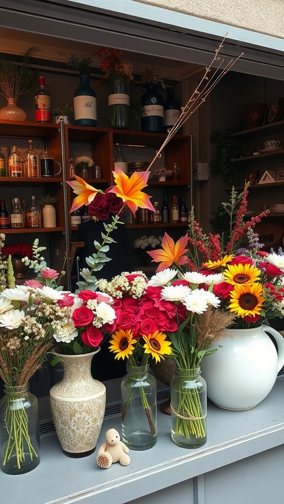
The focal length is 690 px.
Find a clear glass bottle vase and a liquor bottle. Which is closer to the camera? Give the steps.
Clear glass bottle vase: pixel (139, 408), depth ≈ 156.8 cm
Liquor bottle: pixel (85, 103), depth ≈ 429.8 cm
Depths: 156.8 < 429.8
Closer: clear glass bottle vase
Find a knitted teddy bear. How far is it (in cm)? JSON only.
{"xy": [113, 451], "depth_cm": 150.8}
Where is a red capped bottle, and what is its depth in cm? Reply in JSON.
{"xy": [42, 103], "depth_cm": 414.8}
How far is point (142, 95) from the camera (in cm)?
477.4
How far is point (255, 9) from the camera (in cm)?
200.7
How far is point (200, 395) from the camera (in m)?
1.565
